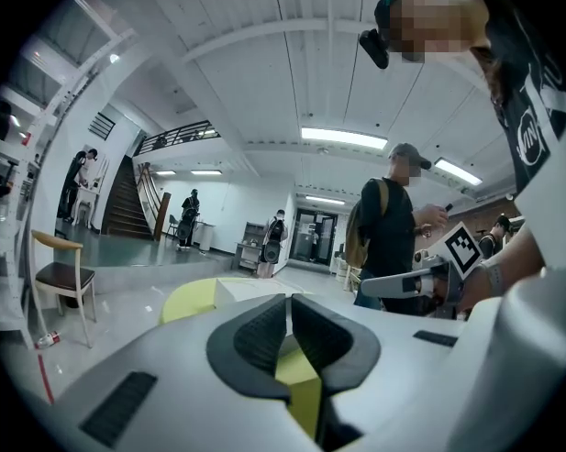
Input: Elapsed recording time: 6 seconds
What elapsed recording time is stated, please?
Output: The stated elapsed recording time is 6 seconds.
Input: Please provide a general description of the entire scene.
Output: The photo shows a spacious indoor room with pale walls, bright ceiling lights and a staircase, seen through a wide-angle lens. Several people are standing in the room, and a chair is positioned on the left. Dark gripper jaws appear in the foreground.
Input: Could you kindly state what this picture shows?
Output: The picture shows a wide-angle view from a gripper of a bright indoor space in which several people are present.
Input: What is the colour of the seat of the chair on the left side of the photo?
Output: The seat of the chair is dark brown.
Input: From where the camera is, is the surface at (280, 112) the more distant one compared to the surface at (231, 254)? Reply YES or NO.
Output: NO
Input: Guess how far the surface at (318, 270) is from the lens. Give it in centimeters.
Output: It's 500 centimetres away.
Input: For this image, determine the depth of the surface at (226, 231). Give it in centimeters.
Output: 388 centimetres or so.
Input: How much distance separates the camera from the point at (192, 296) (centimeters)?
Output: 38 centimetres from the camera.
